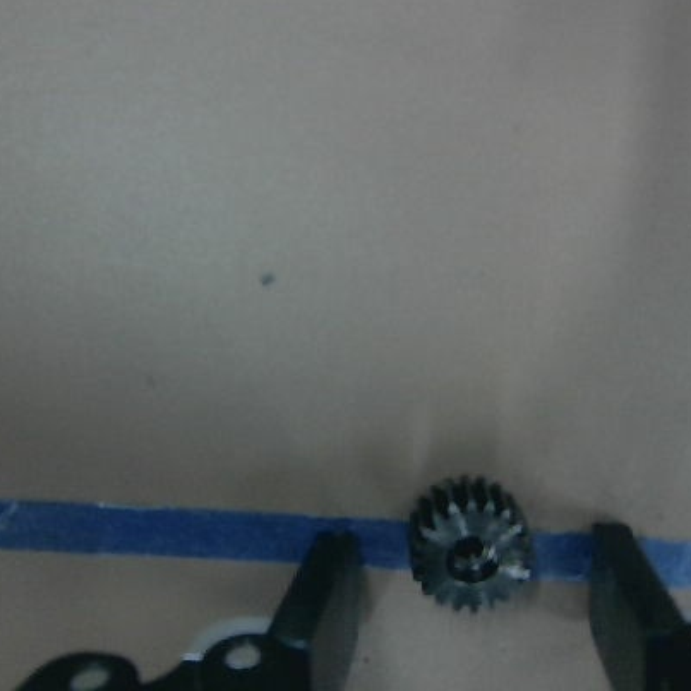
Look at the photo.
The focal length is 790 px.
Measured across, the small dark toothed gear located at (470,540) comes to 2.2 centimetres.
